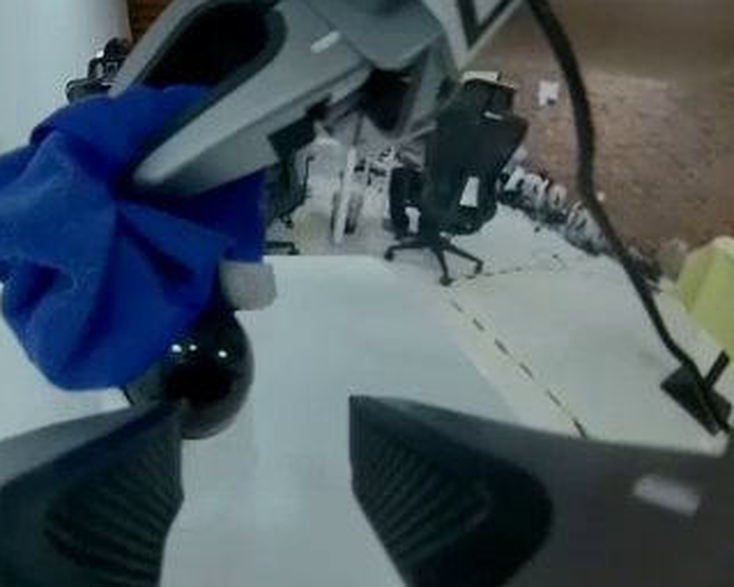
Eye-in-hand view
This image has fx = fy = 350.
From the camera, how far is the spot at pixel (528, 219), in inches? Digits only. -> 152.1
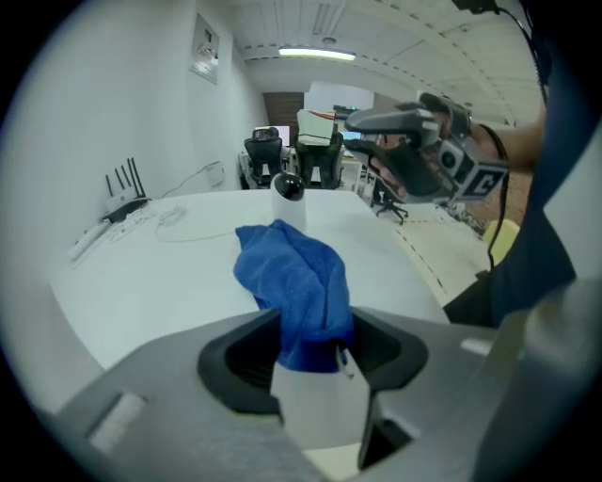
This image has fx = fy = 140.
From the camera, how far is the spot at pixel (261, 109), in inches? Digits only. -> 124.4
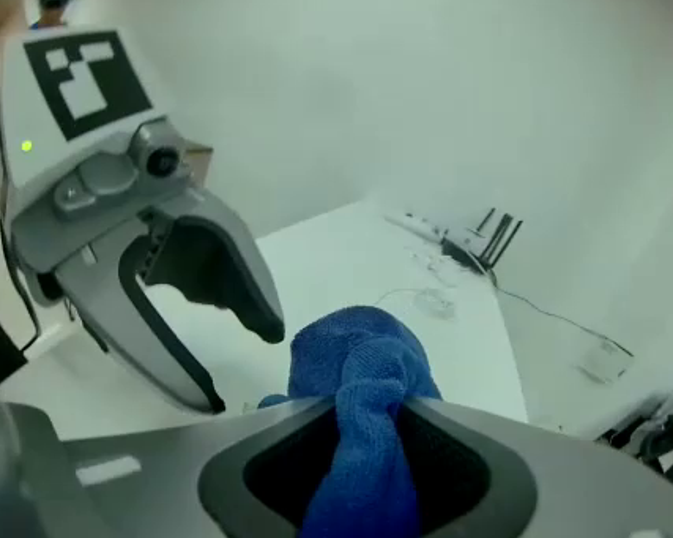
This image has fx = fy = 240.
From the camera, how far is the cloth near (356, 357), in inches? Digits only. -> 3.9
